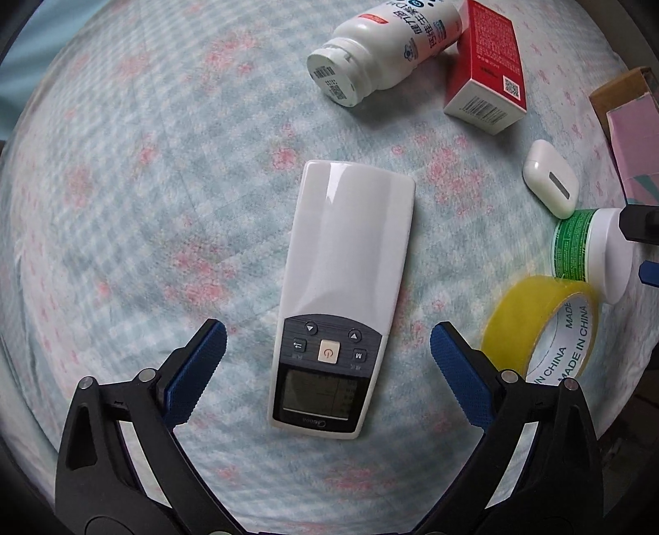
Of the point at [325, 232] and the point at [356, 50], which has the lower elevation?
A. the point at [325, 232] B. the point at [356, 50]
A
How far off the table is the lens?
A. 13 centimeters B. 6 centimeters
A
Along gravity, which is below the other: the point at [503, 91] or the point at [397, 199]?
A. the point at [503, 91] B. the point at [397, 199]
B
